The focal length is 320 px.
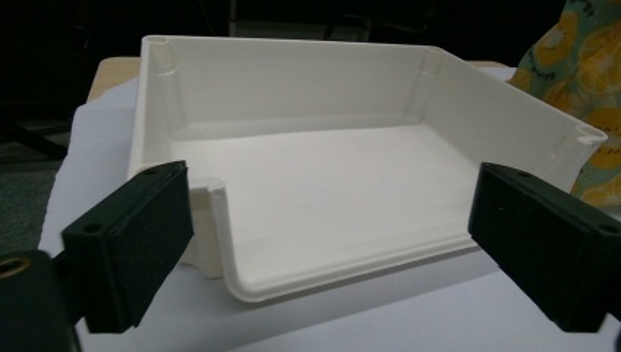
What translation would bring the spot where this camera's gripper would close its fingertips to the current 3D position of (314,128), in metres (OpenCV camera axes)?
(-0.001, -0.046, 0.227)

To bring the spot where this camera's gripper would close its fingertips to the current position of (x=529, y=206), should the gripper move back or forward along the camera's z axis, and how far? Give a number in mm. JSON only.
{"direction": "back", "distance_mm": 30}

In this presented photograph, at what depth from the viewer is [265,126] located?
0.32 metres

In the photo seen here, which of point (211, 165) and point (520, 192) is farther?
point (211, 165)

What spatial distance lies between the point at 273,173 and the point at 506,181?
198 millimetres

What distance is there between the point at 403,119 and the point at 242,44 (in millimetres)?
203

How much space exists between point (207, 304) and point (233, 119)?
186 mm

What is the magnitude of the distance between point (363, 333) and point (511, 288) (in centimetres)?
10.8

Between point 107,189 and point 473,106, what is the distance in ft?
1.12

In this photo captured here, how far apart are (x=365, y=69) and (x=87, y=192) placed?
0.27m

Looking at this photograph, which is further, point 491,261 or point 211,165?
point 211,165

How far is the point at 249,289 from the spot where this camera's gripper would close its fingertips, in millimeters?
79

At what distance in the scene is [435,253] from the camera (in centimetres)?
18.8

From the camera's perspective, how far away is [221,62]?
0.28 meters

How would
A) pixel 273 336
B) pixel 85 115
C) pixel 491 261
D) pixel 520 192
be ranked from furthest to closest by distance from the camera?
1. pixel 85 115
2. pixel 491 261
3. pixel 273 336
4. pixel 520 192

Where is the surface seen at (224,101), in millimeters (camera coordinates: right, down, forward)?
(-79, -68, 292)

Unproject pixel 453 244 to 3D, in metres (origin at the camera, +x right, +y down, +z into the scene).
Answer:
(0.086, 0.041, 0.191)

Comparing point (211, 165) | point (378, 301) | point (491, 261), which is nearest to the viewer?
point (378, 301)

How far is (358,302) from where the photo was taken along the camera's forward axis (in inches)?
6.94

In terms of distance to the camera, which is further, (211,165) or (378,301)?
(211,165)

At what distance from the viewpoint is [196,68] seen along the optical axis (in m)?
0.27

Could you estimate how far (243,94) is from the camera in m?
0.29

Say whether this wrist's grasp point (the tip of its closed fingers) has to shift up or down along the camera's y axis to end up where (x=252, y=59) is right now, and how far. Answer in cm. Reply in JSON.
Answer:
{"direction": "up", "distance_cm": 9.9}

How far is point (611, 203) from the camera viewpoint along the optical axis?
268 millimetres

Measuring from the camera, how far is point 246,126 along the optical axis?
309 millimetres

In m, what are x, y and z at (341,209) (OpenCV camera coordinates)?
(0.023, 0.024, 0.237)

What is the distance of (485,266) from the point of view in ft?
0.69
